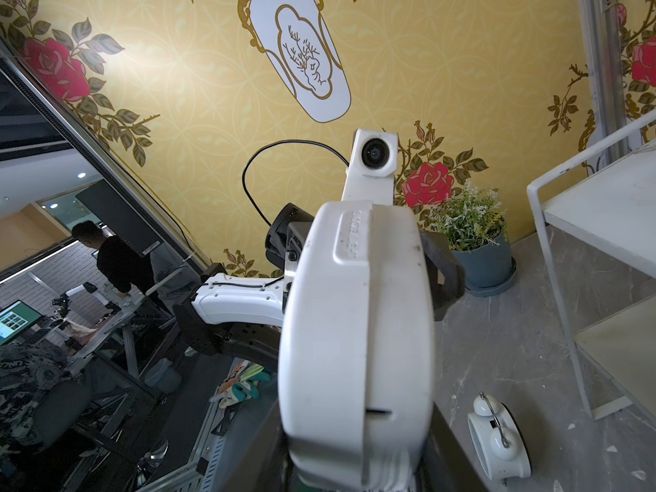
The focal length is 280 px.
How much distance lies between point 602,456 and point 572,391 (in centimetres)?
8.0

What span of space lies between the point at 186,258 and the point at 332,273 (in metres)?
0.70

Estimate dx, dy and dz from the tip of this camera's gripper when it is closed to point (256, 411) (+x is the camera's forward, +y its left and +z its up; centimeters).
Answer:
(65.4, 19.5, -35.8)

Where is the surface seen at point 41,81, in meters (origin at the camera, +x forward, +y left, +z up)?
(0.566, 0.537, 0.288)

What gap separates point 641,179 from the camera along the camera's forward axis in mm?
196

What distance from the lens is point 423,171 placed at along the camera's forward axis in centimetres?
67.3

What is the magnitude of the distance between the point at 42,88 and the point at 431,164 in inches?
31.61

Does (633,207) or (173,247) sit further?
(173,247)

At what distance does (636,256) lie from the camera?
15.6 centimetres

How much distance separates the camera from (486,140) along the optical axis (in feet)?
2.12

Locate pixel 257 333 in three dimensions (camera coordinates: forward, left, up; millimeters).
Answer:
(462, 113, -134)

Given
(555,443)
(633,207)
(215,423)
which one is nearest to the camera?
(633,207)

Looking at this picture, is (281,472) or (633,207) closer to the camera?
(281,472)

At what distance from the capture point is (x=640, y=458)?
0.30 meters

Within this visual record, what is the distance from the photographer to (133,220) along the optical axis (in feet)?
2.31

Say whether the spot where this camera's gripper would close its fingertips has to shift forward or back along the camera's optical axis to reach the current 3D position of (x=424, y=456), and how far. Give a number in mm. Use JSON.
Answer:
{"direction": "back", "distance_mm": 22}

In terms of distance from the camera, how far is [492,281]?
1.900 ft

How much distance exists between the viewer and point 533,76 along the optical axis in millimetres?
594

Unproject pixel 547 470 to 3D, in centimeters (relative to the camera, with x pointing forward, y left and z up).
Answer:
(34.5, -29.3, -27.9)

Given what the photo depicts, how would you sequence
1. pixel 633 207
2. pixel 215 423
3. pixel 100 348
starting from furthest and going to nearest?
pixel 100 348 > pixel 215 423 > pixel 633 207

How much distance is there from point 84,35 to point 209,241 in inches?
16.36

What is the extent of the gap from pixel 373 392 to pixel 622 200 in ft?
0.83

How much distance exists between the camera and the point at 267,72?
0.57 m

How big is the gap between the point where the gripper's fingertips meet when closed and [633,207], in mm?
241

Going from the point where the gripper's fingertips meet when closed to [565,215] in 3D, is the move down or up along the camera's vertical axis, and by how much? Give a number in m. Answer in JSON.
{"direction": "up", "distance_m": 0.074}

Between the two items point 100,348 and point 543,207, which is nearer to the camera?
point 543,207

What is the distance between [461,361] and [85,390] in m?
2.79
